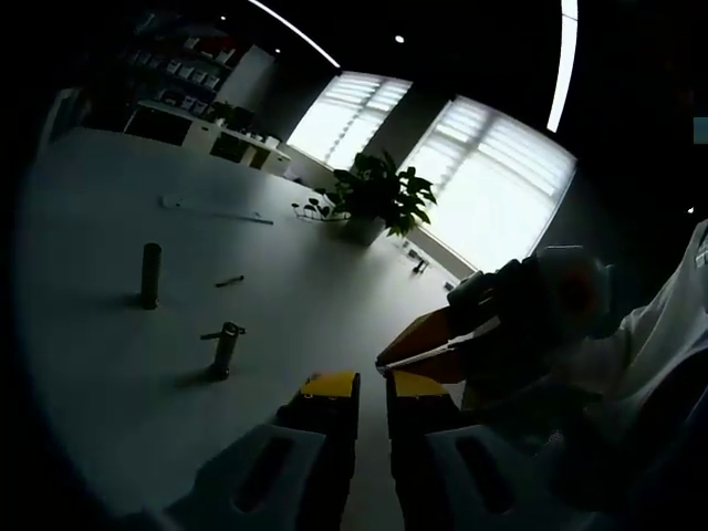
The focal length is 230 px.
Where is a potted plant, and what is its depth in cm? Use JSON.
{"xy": [382, 198], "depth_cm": 81.9}
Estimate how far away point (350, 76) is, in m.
3.01
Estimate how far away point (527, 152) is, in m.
1.85
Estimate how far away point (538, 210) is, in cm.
185.2
